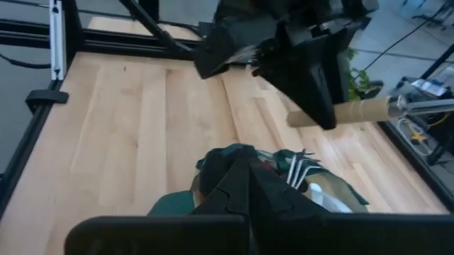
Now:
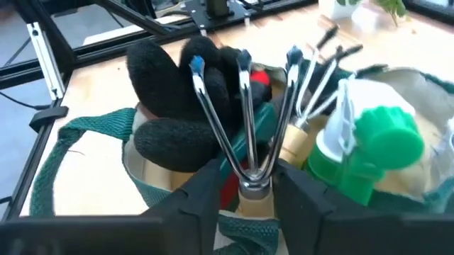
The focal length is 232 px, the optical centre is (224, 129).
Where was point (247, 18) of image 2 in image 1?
[248, 65]
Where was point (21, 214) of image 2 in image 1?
[14, 196]
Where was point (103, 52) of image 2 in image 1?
[112, 46]
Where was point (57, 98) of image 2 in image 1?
[57, 79]
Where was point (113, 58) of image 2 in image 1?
[119, 54]
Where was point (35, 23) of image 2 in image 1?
[59, 2]
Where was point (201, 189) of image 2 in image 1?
on the gripper
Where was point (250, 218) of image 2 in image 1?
out of view
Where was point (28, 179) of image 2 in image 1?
[21, 161]
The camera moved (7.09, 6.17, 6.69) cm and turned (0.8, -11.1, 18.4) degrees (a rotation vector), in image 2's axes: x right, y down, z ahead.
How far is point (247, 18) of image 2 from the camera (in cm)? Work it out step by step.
Match in image 1: (248, 65)
Lens distortion: small
Without the rotation = (248, 65) rotated by (-0.8, 11.1, -18.4) degrees = (272, 55)
Shift in y = 55 − 18 = 37 px
Pixels from centre = 55 − 129 = -74 px
Depth = (focal length × move down − pixels from centre × move ahead) / shift = (232 × 6.17 − (-74) × 6.69) / 37 = (1431.44 − (-495.06)) / 37 = 1926.5 / 37 = 52.1 cm
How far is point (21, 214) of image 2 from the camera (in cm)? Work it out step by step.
Match in image 1: (14, 196)
Lens distortion: small
Without the rotation = (14, 196) rotated by (-0.8, 11.1, -18.4) degrees = (110, 240)
Shift in x = 110 − 21 = 89 px
Pixels from centre = 110 − 224 = -114 px
Depth = (focal length × move right − pixels from centre × move ahead) / shift = (232 × 7.09 − (-114) × 6.69) / 89 = (1644.88 − (-762.66)) / 89 = 2407.54 / 89 = 27.1 cm
